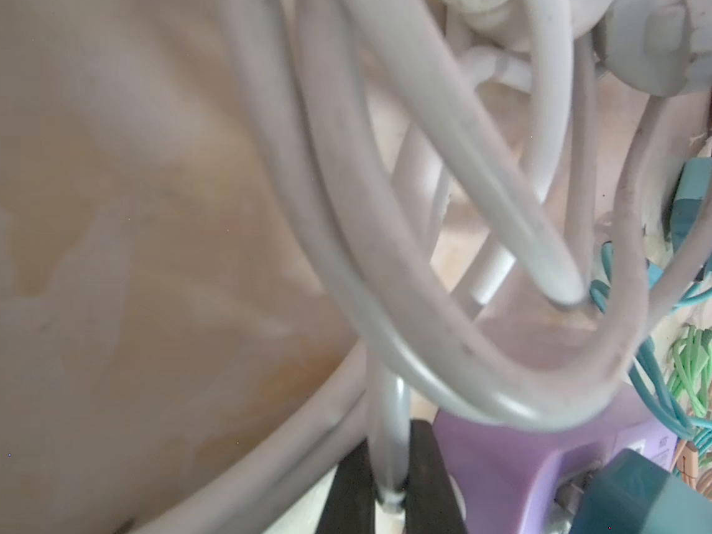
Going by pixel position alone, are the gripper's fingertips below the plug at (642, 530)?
no
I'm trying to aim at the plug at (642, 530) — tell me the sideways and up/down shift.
right by 5.8 cm; down by 1.3 cm
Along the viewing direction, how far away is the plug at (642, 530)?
~9.3 cm
